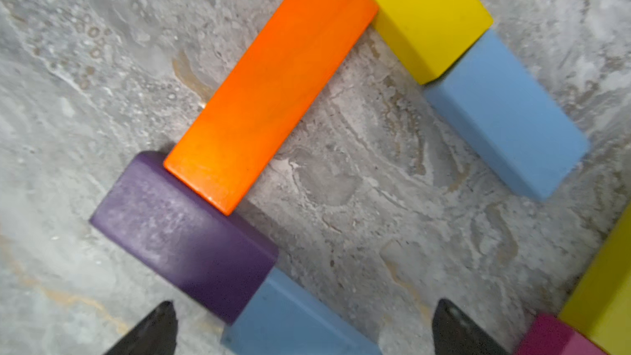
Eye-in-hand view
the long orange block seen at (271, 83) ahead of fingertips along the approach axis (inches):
1.5
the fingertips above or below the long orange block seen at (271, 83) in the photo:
below
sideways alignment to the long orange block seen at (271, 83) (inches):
left: 0.6
